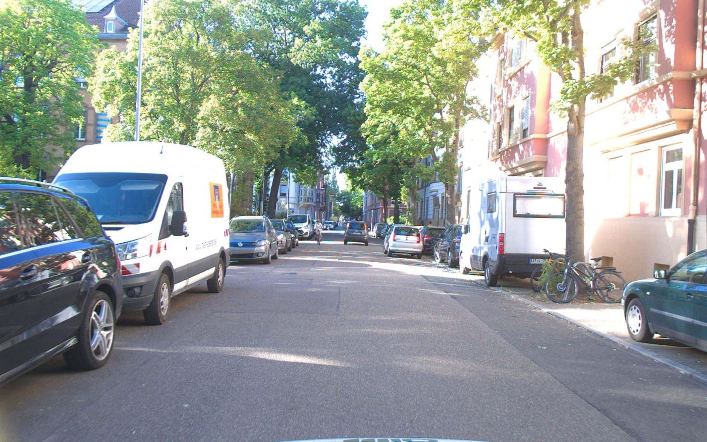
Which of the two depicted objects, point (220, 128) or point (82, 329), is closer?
point (82, 329)

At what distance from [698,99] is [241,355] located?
12.2 metres

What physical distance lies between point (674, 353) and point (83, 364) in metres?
7.16

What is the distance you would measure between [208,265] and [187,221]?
7.17 ft

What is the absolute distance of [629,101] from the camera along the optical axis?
1601 centimetres

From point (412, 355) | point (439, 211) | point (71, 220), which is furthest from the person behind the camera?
point (439, 211)

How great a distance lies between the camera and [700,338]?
7.30 meters

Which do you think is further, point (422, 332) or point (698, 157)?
point (698, 157)

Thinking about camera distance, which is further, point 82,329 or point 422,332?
point 422,332

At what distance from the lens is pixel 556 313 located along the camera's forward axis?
11.5m

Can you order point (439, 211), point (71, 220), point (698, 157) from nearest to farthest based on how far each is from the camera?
point (71, 220)
point (698, 157)
point (439, 211)

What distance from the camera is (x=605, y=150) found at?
60.5 ft

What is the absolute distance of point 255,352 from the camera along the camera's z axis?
6.64m

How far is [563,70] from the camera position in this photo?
13.1 m

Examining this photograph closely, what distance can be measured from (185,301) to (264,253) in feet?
28.8

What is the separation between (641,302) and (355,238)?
29.8 meters

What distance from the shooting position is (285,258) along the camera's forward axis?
74.6 feet

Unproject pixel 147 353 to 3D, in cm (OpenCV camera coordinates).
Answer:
(-235, 144, 661)

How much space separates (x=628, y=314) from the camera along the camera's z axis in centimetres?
916

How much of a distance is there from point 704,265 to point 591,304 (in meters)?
5.26

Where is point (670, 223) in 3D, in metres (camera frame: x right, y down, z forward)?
(7.70, 0.13, 14.72)

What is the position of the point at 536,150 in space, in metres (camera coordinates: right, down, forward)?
(7.09, -2.58, 23.82)

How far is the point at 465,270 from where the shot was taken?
19879mm
